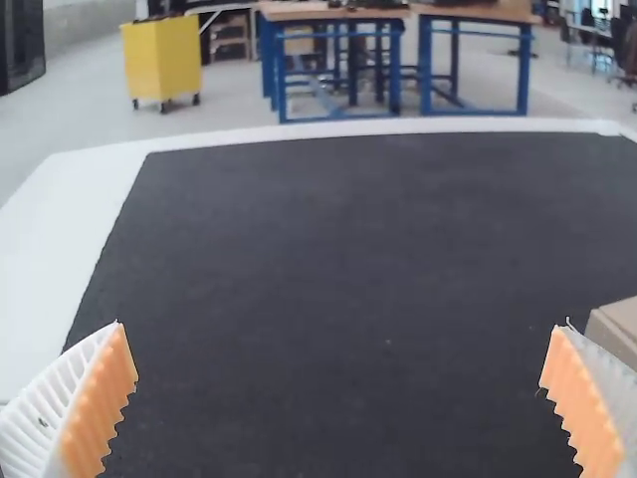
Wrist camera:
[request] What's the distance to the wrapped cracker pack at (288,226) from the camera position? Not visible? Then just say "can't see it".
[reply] can't see it
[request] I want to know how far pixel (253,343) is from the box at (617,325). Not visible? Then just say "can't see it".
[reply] Approx. 286 mm
